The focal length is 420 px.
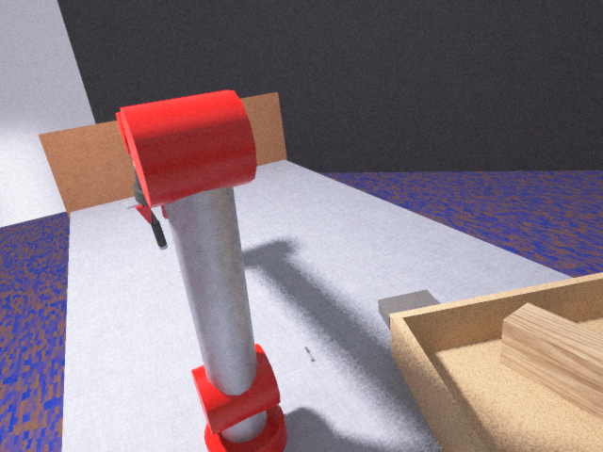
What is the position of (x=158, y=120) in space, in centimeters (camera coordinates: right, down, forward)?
(-9.8, -7.2, 28.7)

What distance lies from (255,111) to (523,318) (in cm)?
136.6

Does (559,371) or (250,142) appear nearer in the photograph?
(250,142)

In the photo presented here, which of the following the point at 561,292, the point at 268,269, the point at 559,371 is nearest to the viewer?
the point at 559,371

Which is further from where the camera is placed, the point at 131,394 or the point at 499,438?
the point at 131,394

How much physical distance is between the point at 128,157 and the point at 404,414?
1347 mm

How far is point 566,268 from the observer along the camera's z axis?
7.326 feet

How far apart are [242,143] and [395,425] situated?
1.350 ft

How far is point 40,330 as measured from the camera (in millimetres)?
2308

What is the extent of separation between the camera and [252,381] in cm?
46.3

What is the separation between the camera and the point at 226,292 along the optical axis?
0.377m

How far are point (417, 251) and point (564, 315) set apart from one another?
0.327 m

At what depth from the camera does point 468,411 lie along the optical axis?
52.6cm

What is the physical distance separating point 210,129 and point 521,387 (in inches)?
20.38

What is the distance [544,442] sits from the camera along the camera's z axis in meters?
0.477

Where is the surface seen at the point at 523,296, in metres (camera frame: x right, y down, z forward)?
(0.327, 0.103, 0.617)

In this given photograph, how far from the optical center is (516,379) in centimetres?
56.4

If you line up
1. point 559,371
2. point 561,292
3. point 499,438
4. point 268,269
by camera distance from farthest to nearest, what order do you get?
point 268,269
point 561,292
point 559,371
point 499,438

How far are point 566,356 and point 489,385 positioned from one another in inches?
4.11

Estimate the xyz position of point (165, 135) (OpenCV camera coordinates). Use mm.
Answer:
(-92, -62, 284)

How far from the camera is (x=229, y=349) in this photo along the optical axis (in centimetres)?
41.4

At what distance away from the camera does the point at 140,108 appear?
0.292m
